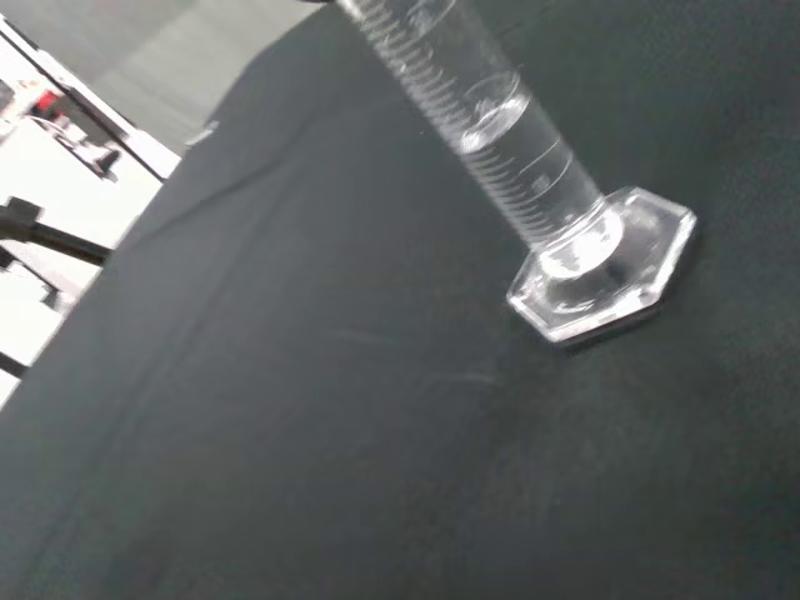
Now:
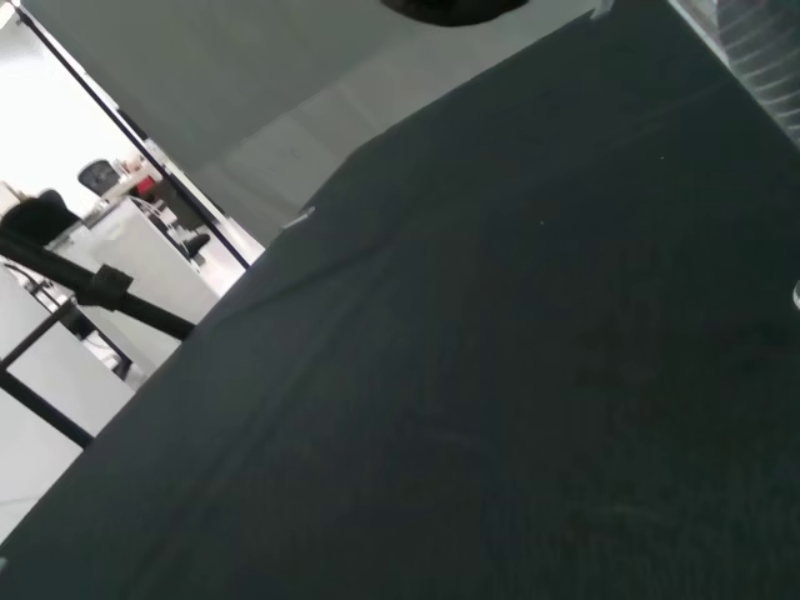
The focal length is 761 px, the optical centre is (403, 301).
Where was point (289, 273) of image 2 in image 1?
[196, 191]
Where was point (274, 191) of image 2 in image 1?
[182, 100]
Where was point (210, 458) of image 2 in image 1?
[137, 373]
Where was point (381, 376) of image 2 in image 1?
[284, 286]
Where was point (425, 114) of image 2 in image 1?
[318, 17]
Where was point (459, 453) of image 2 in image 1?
[348, 346]
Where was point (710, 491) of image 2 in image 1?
[531, 356]
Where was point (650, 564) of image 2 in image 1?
[485, 416]
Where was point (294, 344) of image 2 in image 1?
[205, 261]
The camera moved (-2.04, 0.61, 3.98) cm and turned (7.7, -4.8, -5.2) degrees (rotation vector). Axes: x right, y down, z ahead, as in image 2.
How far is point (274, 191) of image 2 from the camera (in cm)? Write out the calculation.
Match in image 1: (182, 100)
Lens distortion: small
With the camera's turn undone = (182, 100) rotated by (-7.7, 4.8, 5.2) degrees = (268, 194)
Disparity in x = 268 - 274 = -6 px, too small to triangulate
Estimated depth ≈ 233.0 cm
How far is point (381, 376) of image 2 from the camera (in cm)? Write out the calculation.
Match in image 1: (284, 286)
Lens distortion: small
With the camera's turn undone = (284, 286) rotated by (-7.7, 4.8, 5.2) degrees = (345, 380)
Disparity in x = 345 - 381 = -36 px
Pixels from centre = 345 - 403 = -58 px
Depth = (focal length × move right - pixels from centre × move ahead) / disparity = (761 × (-2.04) - (-58) × 3.98) / (-36) = (-1552.44 - (-230.84)) / (-36) = -1321.6 / (-36) = 36.7 cm
